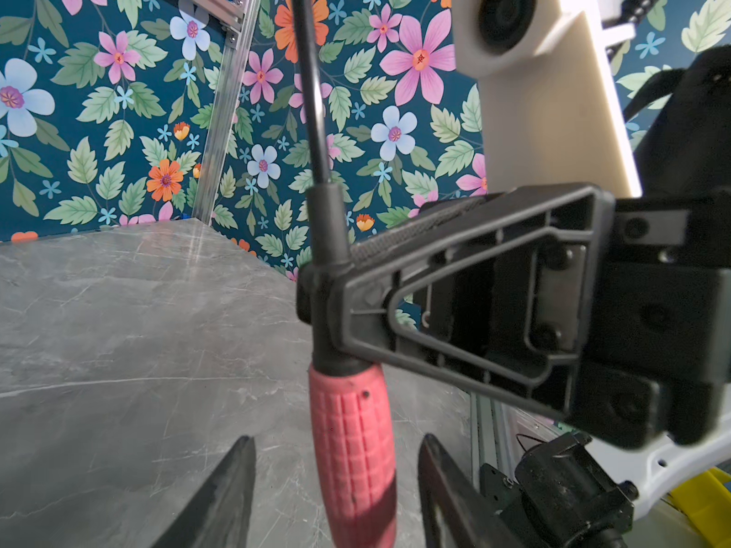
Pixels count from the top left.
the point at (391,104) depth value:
21 inches
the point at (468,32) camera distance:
4 inches
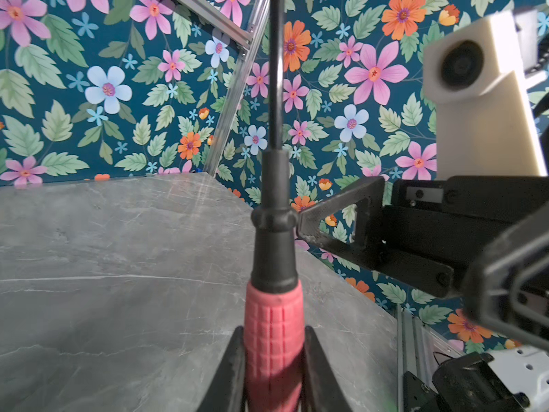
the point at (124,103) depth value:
20 inches
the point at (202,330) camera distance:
14 inches
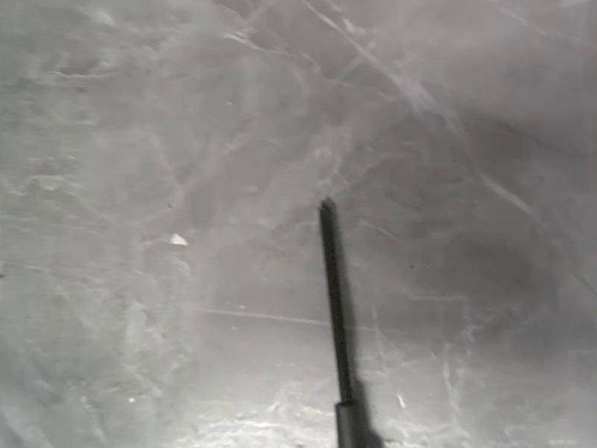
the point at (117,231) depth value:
8 inches
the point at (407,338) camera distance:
7 inches
